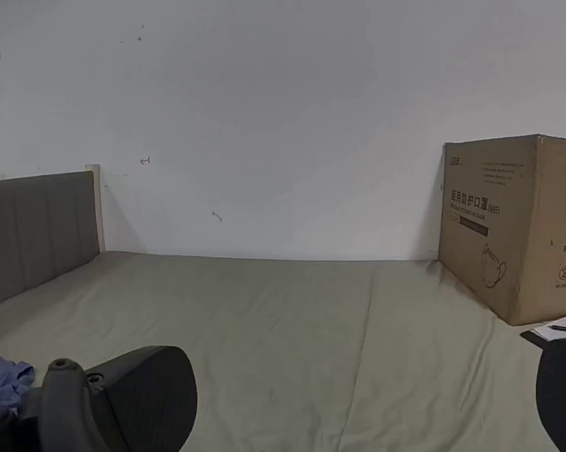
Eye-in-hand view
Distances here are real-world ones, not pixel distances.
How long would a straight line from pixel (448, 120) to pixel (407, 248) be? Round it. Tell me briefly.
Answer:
Close to 0.6 meters.
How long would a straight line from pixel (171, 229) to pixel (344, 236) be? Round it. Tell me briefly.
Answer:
Close to 0.7 meters.
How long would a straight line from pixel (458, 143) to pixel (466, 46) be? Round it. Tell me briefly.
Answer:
Close to 0.4 meters.
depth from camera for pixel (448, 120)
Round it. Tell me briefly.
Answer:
Looks like 1.1 meters.
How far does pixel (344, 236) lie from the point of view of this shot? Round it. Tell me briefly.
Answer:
It's roughly 1.2 meters from the lens.
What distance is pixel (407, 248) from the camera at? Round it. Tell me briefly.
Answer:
1.2 meters.
